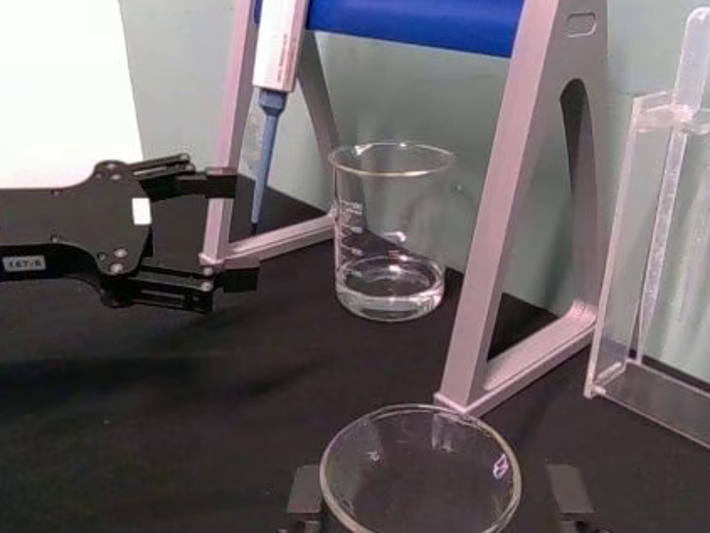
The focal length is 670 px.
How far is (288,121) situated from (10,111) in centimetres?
48.3

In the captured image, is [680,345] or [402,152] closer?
[680,345]

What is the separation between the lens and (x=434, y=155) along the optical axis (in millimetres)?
513

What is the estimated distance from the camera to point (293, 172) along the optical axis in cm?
75.2

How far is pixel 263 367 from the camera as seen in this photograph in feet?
1.47

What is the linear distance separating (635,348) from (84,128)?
889mm

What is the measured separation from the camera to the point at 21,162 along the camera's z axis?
39.44 inches

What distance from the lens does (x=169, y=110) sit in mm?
978

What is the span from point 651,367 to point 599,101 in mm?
186

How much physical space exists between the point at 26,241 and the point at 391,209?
0.23 meters

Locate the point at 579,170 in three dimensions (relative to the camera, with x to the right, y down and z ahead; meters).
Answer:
(0.142, -0.060, 0.409)

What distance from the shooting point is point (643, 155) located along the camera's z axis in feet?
1.14

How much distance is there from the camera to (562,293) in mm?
502

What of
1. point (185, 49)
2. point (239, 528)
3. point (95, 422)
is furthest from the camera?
point (185, 49)

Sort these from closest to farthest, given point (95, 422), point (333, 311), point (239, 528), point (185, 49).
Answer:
point (239, 528)
point (95, 422)
point (333, 311)
point (185, 49)

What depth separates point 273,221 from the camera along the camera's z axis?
0.70 metres

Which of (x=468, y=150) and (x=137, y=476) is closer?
(x=137, y=476)

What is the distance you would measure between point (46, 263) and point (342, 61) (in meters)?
0.38

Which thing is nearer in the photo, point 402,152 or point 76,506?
point 76,506

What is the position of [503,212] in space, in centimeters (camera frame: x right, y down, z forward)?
(8.1, -2.9, 35.5)

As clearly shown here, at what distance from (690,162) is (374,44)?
309 mm

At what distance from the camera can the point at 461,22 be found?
37.6 centimetres

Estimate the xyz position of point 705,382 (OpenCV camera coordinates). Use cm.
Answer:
(23.2, 7.7, 41.9)
